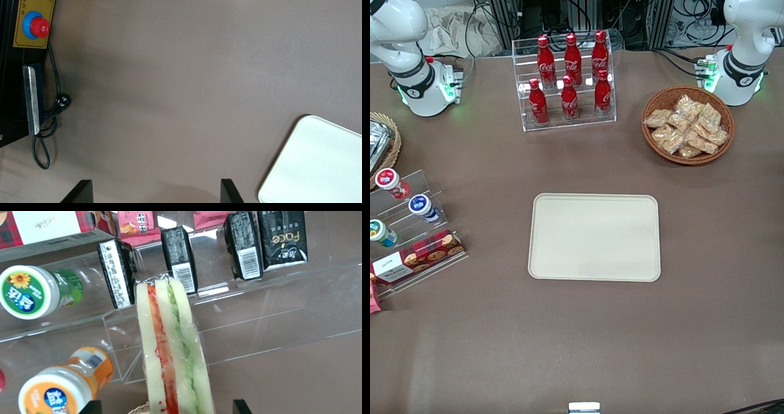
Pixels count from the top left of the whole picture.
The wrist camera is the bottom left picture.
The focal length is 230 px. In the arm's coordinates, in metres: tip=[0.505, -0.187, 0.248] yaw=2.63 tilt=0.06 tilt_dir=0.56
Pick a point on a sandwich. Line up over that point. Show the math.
Sandwich: pixel (173, 359)
Spot straight below the gripper: (171, 388)
Gap right in the image ≈ -0.001 m
Gap up in the image ≈ 0.018 m
Image right, in the arm's axes = (cos(yaw), sin(yaw)) = (cos(2.63), sin(2.63)) = (-0.872, 0.490)
Image up, in the arm's axes = (-sin(yaw), cos(yaw)) = (-0.490, -0.872)
Move = gap right · image right + gap up · image up = -0.001 · (-0.872, 0.490) + 0.018 · (-0.490, -0.872) = (-0.008, -0.016) m
Target = tip + move = (0.505, -0.187) + (-0.008, -0.016) = (0.497, -0.203) m
Length of the move = √((-0.008)² + (-0.016)²) = 0.018 m
Lined up before the move (within 0.02 m)? 0.018 < 0.02, so yes
